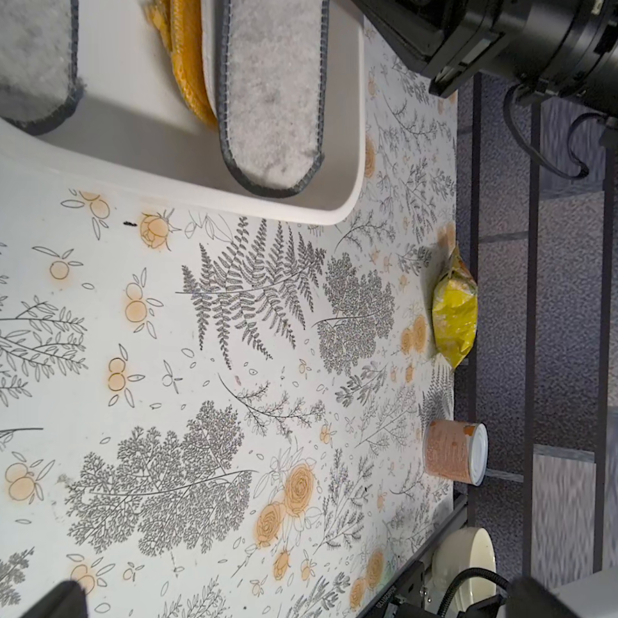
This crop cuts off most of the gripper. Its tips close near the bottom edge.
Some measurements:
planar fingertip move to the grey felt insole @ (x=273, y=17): 0.3 in left, then 5.2 in up.
